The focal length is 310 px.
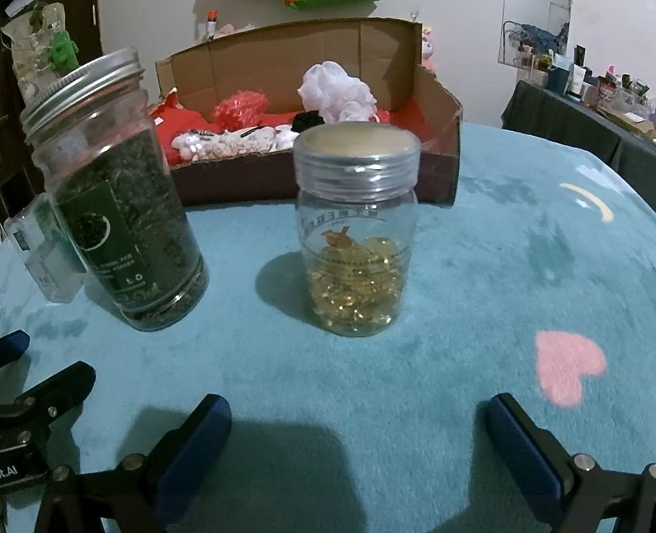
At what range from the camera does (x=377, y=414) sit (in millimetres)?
102

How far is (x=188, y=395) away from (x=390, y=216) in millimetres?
106

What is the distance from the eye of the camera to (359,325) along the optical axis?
124 mm

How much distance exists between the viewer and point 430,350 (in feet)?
0.39

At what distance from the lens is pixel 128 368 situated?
0.12m

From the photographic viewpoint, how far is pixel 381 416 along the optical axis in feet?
0.33

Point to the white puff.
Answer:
(338, 89)

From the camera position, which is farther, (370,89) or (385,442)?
(370,89)

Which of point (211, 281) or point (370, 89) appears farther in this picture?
point (370, 89)

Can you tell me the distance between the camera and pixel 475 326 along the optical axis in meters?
0.13

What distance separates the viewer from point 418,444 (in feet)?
0.30

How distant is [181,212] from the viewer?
0.14 metres

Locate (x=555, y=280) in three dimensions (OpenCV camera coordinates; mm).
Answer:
(131, 4, 143)

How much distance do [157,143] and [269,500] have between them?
14.7cm

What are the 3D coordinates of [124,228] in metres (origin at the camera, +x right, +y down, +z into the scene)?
(-0.083, -0.018, 0.105)

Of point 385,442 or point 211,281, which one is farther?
point 211,281

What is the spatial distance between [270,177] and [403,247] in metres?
0.12

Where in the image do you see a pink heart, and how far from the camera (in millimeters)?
[568,368], 103 millimeters

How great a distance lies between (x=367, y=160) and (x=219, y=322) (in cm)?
10.3
